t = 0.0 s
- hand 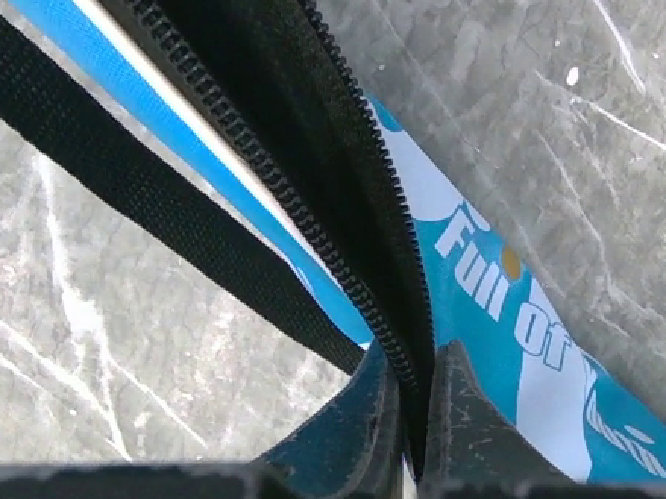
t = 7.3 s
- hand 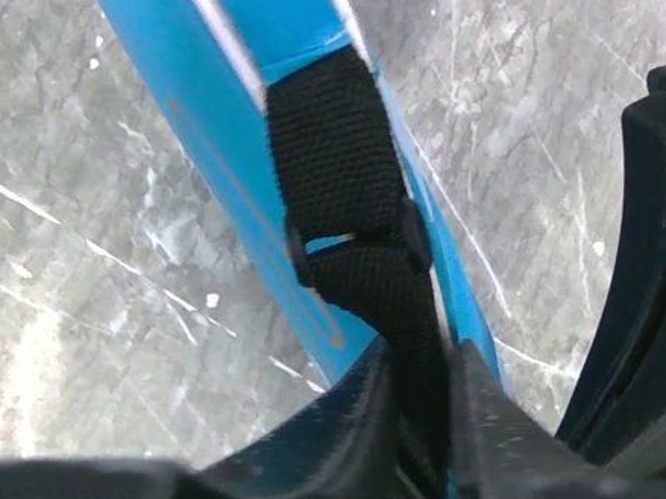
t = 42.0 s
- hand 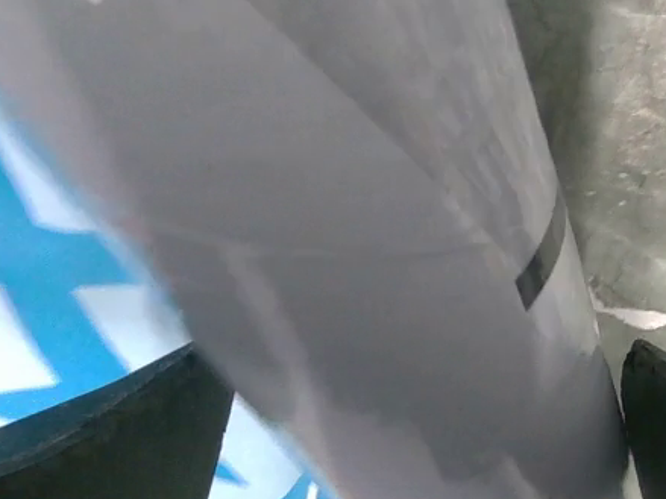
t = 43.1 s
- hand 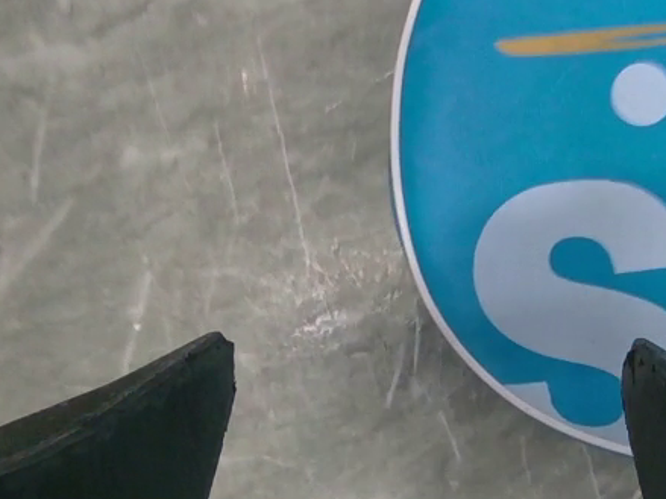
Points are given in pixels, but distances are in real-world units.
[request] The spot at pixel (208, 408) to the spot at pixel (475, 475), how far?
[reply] 0.138 m
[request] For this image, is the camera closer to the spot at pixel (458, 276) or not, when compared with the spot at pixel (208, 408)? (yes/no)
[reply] no
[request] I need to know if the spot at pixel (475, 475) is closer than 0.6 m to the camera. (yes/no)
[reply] yes
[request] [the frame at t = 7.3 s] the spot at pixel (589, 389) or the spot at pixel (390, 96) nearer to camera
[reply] the spot at pixel (589, 389)
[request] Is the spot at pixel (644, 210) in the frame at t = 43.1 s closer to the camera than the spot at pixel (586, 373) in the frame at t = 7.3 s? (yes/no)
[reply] no
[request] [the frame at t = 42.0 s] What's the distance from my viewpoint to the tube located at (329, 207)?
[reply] 0.103 m
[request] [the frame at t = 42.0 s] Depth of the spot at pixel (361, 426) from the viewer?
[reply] 0.120 m
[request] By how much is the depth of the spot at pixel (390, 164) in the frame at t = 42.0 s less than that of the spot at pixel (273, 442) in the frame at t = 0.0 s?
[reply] 0.207 m
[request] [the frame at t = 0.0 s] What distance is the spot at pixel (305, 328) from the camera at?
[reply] 0.292 m
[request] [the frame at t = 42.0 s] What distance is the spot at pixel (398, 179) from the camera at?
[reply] 0.103 m
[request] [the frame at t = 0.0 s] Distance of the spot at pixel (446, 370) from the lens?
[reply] 0.116 m
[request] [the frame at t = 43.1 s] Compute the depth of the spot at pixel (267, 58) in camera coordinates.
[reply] 0.256 m
